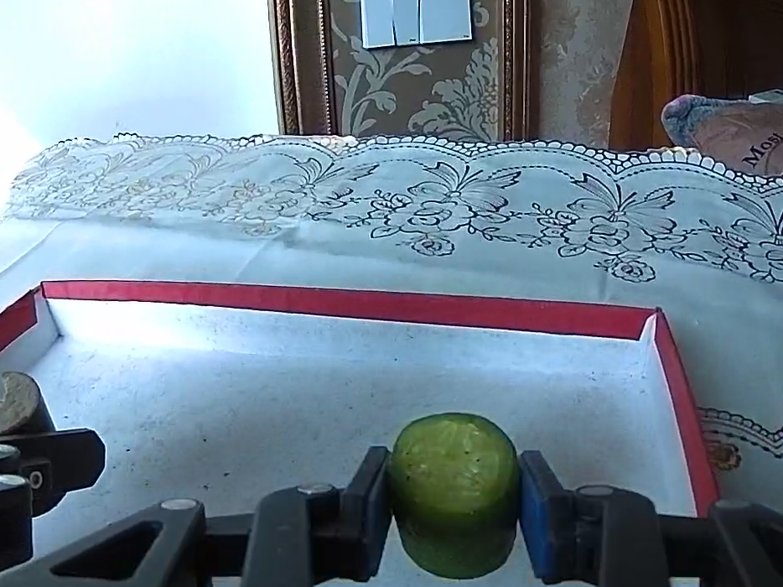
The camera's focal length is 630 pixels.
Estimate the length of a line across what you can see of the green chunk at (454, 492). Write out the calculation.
True size ≈ 3.7 cm
Edges: (454, 412), (454, 579)
Apparent size = 579 - 412 = 167 px
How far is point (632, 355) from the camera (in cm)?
25.6
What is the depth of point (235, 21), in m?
0.742
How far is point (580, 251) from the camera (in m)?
0.370
